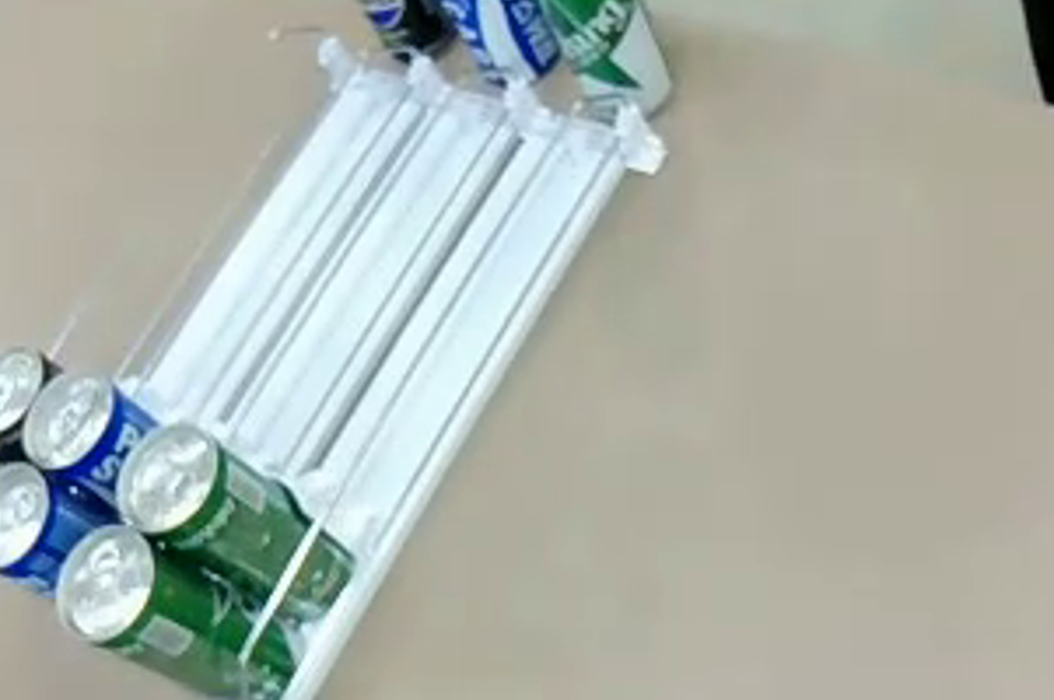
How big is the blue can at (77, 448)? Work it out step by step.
True span: about 5.0 cm
Opposite edges: (59, 482), (110, 386)
Span in pixels = sqrt((110 - 59)^2 + (482 - 386)^2) = 109 px
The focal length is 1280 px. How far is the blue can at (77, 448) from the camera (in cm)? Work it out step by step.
Depth = focal length * true span / span in pixels = 1280 * 5.0 / 109 = 58.7 cm
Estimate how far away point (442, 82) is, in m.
0.754
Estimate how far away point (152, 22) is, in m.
0.917
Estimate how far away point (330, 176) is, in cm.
76.7
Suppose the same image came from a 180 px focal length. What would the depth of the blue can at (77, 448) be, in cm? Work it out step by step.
Depth = focal length * true span / span in pixels = 180 * 5.0 / 109 = 8.3 cm
